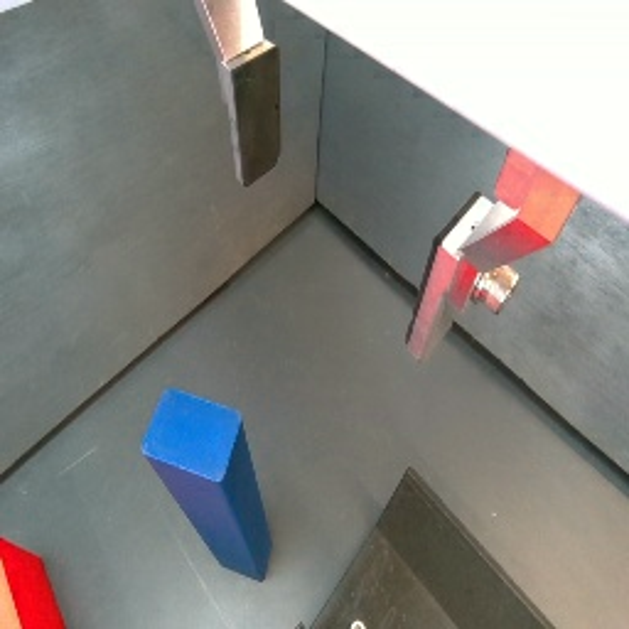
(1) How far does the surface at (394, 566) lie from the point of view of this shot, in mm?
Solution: 251
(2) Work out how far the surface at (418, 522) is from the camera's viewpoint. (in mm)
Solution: 245
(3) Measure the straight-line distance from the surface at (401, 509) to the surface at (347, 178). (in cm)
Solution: 24.8
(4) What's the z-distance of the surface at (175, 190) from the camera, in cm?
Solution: 33.4
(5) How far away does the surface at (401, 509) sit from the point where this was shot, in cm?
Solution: 25.1
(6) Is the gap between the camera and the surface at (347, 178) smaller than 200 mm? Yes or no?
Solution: No.
